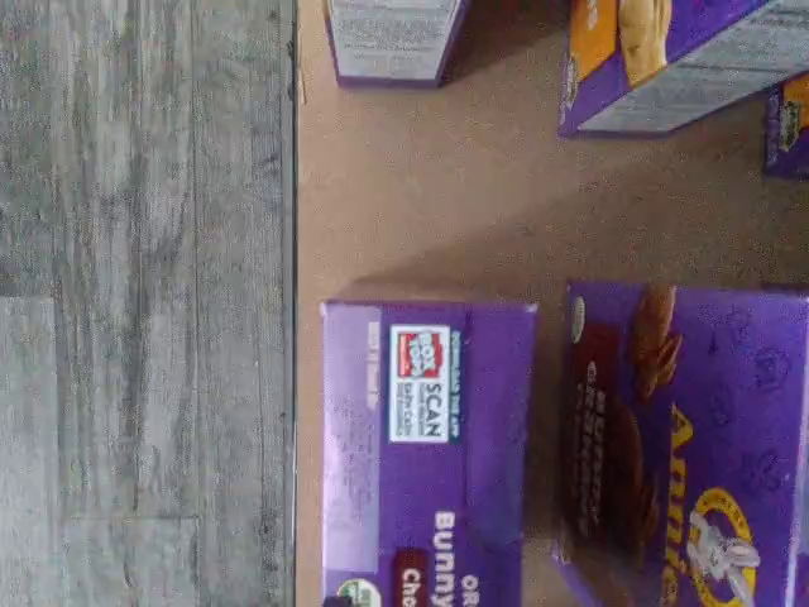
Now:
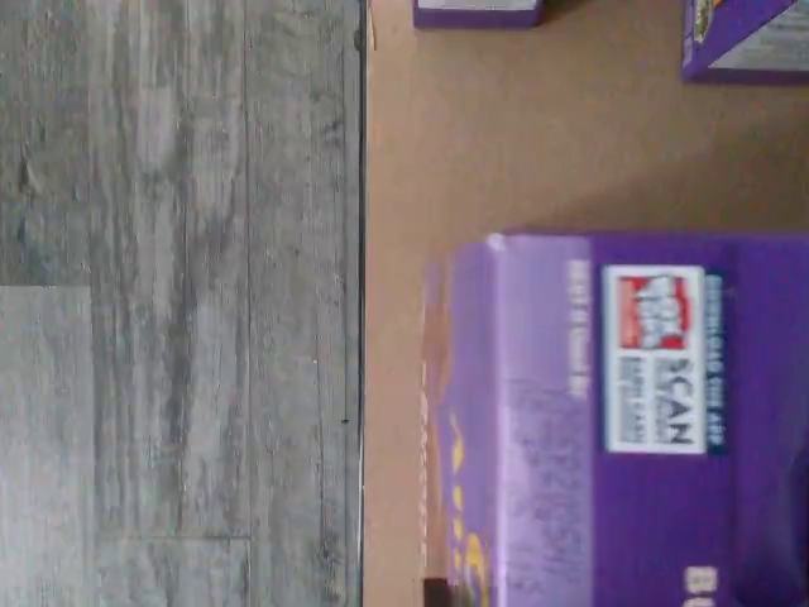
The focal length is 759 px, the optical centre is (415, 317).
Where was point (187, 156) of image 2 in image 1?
[141, 182]
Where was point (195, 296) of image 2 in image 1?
[148, 305]
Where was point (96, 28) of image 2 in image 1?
[58, 68]
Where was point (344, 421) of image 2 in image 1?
[282, 414]
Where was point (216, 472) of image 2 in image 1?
[168, 460]
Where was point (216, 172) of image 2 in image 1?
[167, 197]
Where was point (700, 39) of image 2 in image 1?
[570, 106]
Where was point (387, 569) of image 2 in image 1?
[316, 539]
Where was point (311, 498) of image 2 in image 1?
[253, 482]
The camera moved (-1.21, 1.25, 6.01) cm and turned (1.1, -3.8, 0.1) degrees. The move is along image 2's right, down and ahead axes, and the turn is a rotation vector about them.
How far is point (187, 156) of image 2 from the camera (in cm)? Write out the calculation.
Match in image 1: (141, 182)
Lens distortion: small
With the camera's turn undone = (141, 182) rotated by (-1.1, 3.8, -0.1) degrees = (197, 200)
Disparity in y = 200 - 156 = 44 px
Pixels from centre = 200 - 317 = -117 px
Depth = (focal length · move down - pixels from centre · move ahead) / disparity = (759 · 1.25 - (-117) · 6.01) / 44 = (948.75 - (-703.17)) / 44 = 1651.92 / 44 = 37.5 cm
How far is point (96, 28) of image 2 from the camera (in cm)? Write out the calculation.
Match in image 1: (58, 68)
Lens distortion: small
With the camera's turn undone = (58, 68) rotated by (-1.1, 3.8, -0.1) degrees = (119, 91)
Disparity in y = 91 - 28 = 63 px
Pixels from centre = 91 - 317 = -226 px
Depth = (focal length · move down - pixels from centre · move ahead) / disparity = (759 · 1.25 - (-226) · 6.01) / 63 = (948.75 - (-1358.26)) / 63 = 2307.01 / 63 = 36.6 cm
